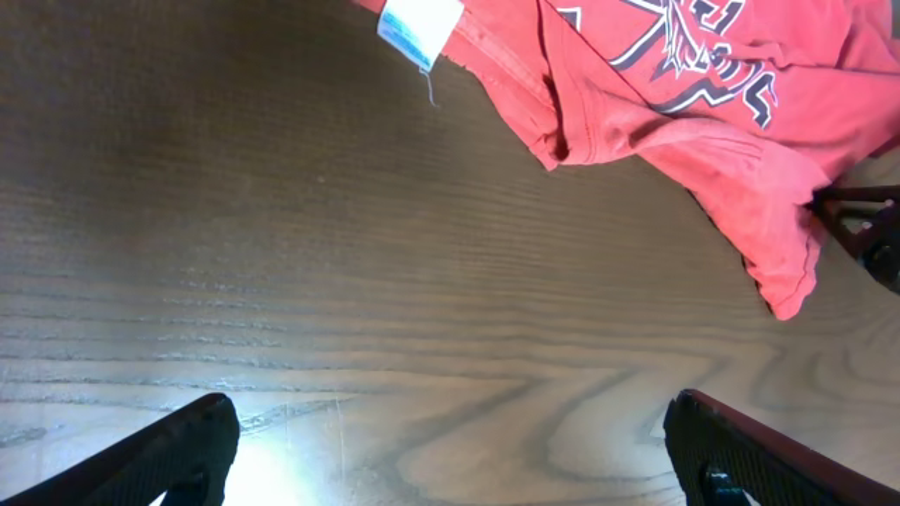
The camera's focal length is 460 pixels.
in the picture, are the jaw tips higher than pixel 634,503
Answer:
yes
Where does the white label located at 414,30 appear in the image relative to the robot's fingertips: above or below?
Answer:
above
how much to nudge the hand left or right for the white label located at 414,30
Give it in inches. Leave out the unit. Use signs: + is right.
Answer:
-0.7
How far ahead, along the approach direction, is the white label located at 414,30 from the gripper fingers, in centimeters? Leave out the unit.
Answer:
17.0
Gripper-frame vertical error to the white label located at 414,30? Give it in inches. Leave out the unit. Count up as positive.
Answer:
2.9
